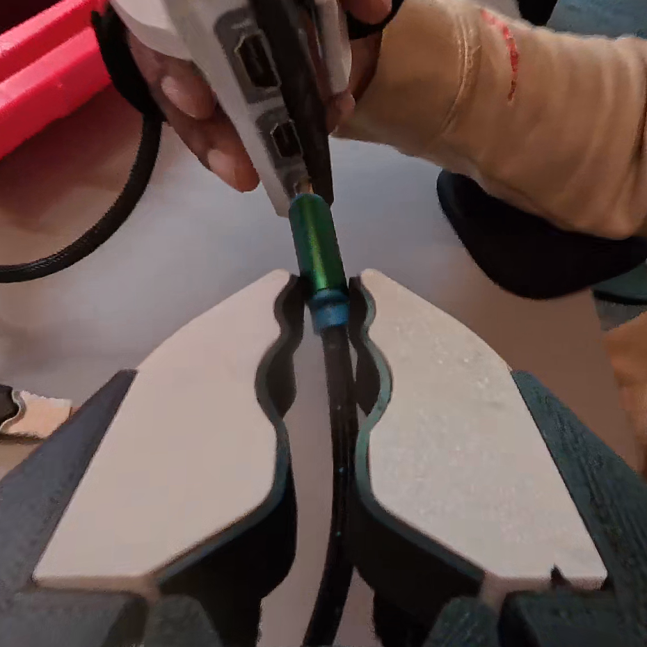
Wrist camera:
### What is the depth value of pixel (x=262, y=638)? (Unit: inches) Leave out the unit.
9.5

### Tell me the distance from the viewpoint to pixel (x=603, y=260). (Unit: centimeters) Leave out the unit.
40.3

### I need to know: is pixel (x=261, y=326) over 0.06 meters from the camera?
yes

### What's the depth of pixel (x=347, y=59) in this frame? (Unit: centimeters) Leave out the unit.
16.9

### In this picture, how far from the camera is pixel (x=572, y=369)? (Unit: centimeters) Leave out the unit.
36.5

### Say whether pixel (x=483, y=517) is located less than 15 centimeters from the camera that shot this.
yes

